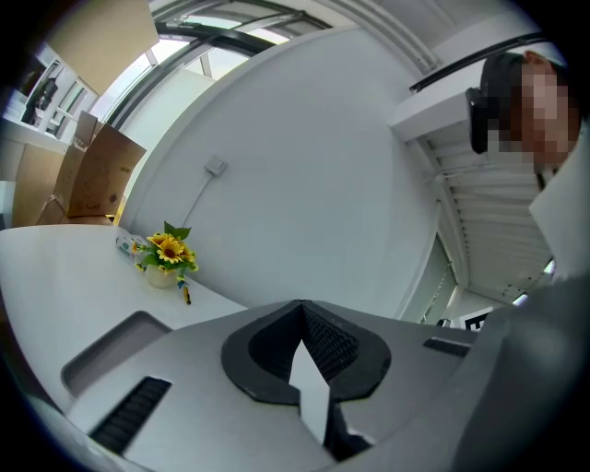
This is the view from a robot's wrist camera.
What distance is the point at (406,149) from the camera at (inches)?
38.4
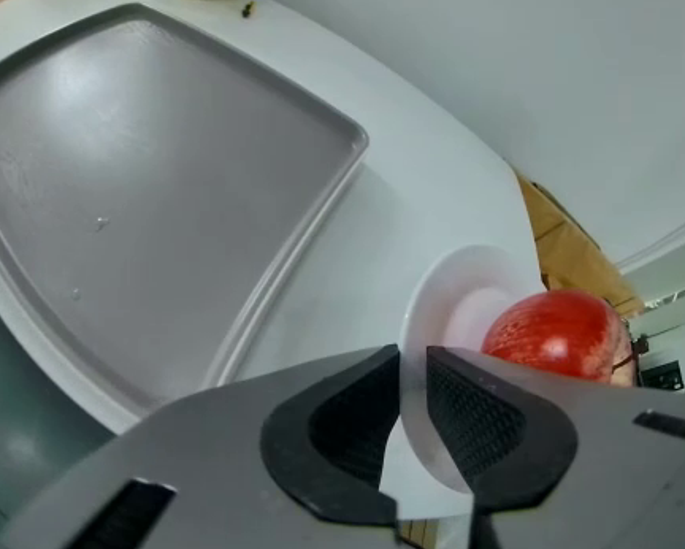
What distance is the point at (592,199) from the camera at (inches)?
20.9
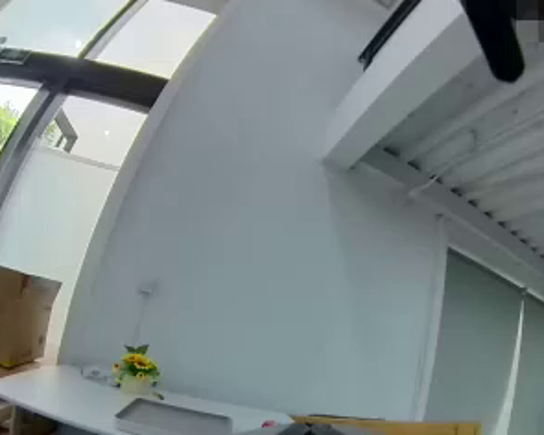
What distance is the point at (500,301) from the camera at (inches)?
92.6
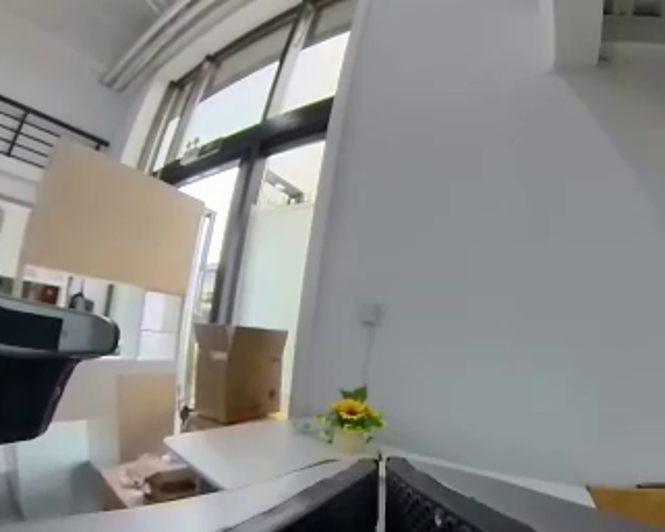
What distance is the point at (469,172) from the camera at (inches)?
47.1
